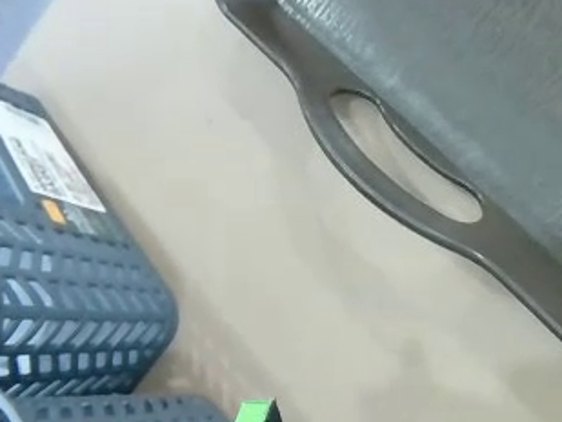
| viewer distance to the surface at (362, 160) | 25.7 cm |
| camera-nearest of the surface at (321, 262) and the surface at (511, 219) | the surface at (511, 219) |
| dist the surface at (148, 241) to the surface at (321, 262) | 10.3 cm |
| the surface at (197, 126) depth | 34.3 cm |
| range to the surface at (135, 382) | 33.1 cm |
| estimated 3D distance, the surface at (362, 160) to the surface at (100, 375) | 15.8 cm |
